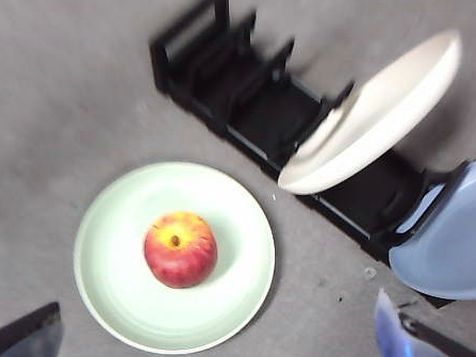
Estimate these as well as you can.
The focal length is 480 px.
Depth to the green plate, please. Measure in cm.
~48.0cm
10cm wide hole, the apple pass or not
Yes
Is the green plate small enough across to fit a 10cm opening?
No
